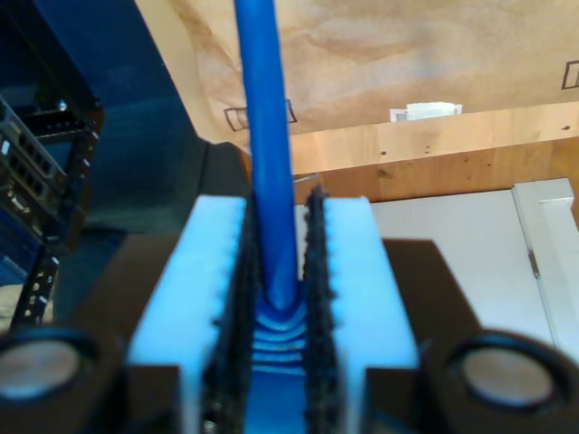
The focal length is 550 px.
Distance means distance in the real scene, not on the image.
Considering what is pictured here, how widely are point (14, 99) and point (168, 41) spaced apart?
24.5 cm

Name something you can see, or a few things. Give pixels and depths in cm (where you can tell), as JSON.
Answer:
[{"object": "brown paper envelope", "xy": [380, 63], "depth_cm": 57.5}, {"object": "cable", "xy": [267, 136]}, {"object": "dark rack", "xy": [45, 181], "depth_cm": 56.5}, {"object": "wooden table", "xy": [434, 154], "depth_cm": 82.1}]

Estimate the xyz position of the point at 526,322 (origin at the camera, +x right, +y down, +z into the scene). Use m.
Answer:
(0.796, 0.372, 1.922)

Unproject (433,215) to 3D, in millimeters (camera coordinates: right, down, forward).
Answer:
(559, 2, 2244)

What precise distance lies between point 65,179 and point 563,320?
5.821 feet

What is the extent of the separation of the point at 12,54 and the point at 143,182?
2.317ft

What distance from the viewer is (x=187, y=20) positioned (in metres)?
0.56

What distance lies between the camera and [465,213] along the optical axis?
2.21m

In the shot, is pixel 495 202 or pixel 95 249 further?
pixel 495 202

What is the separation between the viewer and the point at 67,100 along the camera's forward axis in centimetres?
65.8

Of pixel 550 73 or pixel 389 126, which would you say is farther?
pixel 389 126

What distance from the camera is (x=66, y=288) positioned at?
1.20 meters

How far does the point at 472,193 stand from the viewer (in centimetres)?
226.4

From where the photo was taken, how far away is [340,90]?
0.60 metres

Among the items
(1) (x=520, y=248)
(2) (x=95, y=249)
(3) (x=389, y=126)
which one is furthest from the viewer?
(1) (x=520, y=248)

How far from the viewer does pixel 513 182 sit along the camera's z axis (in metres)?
2.21

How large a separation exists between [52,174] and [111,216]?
2.318 ft

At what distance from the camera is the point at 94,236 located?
1287 millimetres
